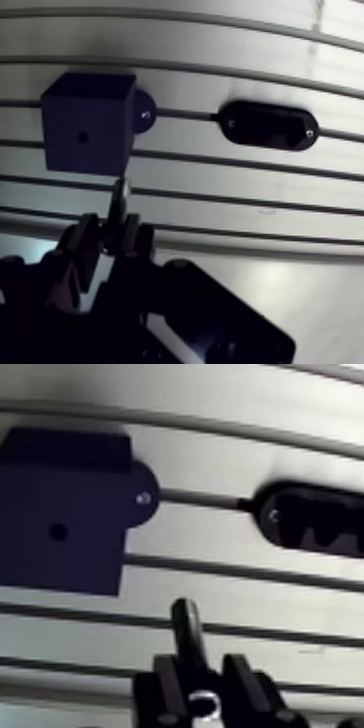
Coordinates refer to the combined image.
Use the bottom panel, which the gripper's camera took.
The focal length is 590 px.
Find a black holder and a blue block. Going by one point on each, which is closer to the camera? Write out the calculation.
Black holder: at (326, 519), depth ≈ 35.5 cm
Blue block: at (58, 513), depth ≈ 30.7 cm
Comparison: 30.7 < 35.5
Closer to the camera: blue block
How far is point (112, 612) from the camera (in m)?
0.42
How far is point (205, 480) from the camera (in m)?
0.36
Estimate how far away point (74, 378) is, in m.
0.33
